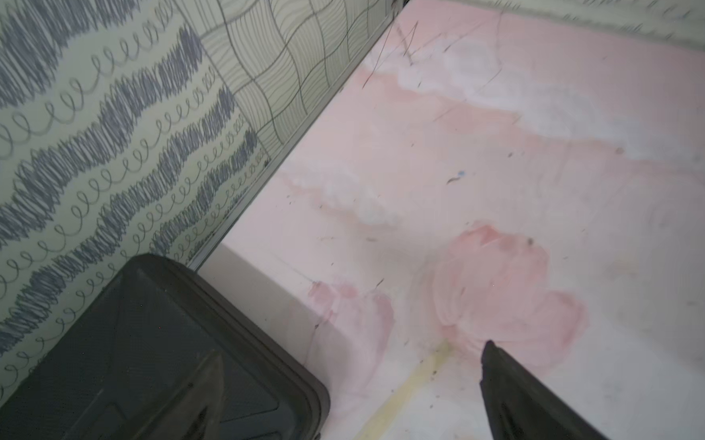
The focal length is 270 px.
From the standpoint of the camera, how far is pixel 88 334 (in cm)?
18.7

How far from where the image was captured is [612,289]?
7.92 inches

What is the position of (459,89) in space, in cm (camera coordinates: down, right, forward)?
(-14.0, 12.2, 30.1)

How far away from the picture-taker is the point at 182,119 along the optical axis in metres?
0.24

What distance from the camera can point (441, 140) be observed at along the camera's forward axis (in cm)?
27.8

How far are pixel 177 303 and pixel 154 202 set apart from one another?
0.390 ft

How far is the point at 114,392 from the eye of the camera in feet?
0.55

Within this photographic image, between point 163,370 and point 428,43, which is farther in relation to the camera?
point 428,43

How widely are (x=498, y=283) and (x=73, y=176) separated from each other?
13.06 inches

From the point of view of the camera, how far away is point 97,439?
0.16 metres

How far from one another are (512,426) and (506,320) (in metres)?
0.14

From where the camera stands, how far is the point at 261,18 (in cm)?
26.6

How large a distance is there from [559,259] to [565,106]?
15.7 centimetres

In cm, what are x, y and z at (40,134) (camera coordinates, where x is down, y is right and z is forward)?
(-5.2, -20.3, 17.4)

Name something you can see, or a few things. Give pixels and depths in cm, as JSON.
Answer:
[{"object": "black tray", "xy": [163, 354], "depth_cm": 17.3}, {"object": "mat", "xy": [514, 188], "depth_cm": 24.4}]

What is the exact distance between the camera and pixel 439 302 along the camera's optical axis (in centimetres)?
21.7

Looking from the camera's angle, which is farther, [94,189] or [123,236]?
[123,236]

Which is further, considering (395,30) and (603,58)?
(395,30)
